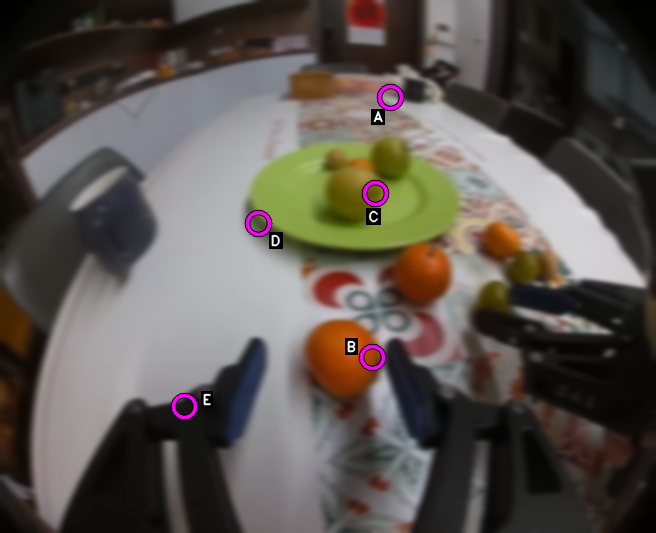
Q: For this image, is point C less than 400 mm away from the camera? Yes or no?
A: Yes
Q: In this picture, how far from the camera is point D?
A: Looks like 241 mm.
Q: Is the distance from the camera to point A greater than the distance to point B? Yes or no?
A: Yes
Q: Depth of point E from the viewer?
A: 66 mm or so.
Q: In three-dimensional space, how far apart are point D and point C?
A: 117 mm
